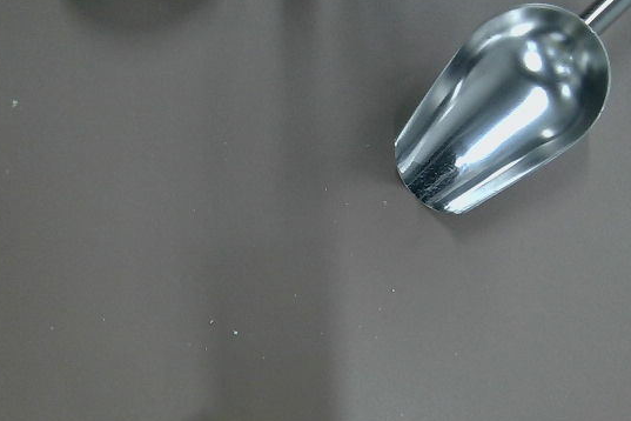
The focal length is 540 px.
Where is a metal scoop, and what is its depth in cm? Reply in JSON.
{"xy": [503, 101], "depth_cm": 36.7}
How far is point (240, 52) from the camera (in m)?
0.41
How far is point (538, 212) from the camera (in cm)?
38.3
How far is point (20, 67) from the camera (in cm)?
42.2
